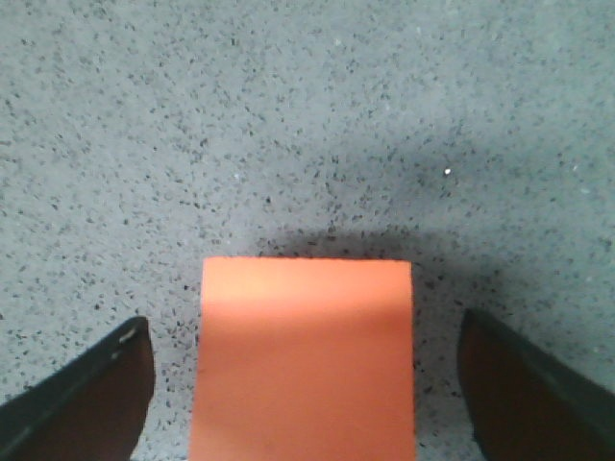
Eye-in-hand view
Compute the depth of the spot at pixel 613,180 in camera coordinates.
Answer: The camera is 0.207 m from the spot at pixel 613,180.
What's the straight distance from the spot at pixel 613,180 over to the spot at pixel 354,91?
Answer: About 0.119 m apart.
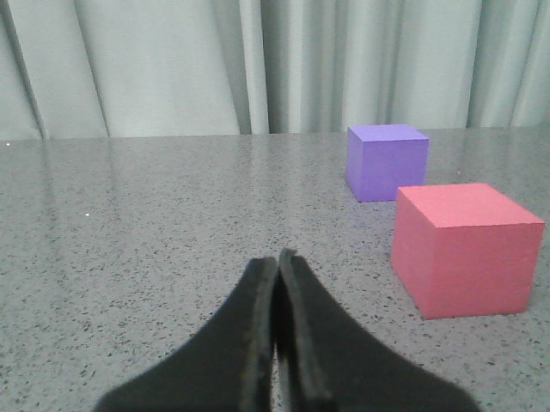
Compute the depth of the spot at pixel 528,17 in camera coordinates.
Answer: The camera is 0.599 m from the spot at pixel 528,17.
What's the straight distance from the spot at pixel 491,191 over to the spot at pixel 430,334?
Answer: About 0.097 m apart.
